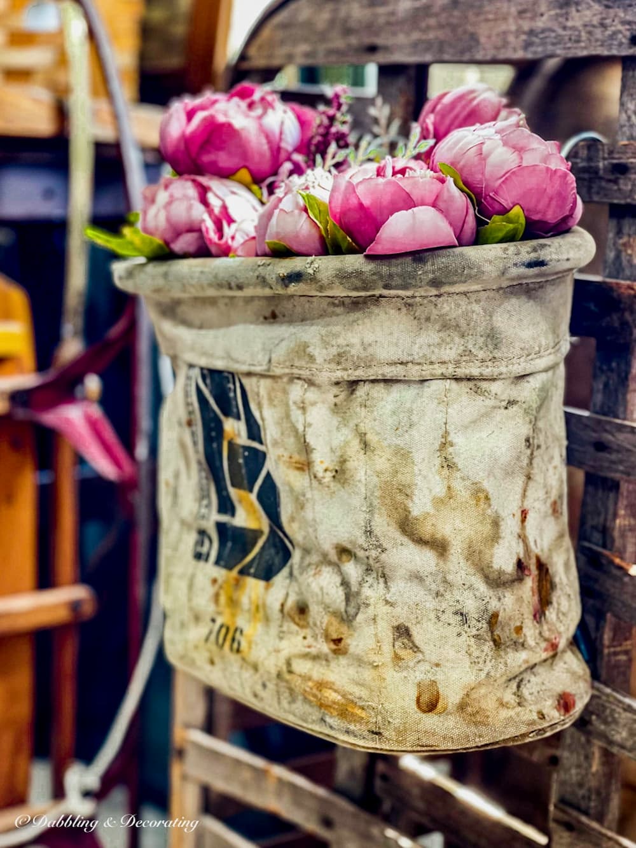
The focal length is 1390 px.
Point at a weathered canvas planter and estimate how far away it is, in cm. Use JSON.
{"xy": [374, 488], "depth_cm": 88.4}
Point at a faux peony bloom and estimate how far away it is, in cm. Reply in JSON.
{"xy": [514, 173], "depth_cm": 84.3}
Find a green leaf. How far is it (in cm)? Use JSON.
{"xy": [127, 242], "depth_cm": 100.3}
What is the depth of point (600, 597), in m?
0.989
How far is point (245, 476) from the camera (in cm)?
96.7
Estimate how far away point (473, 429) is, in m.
0.871
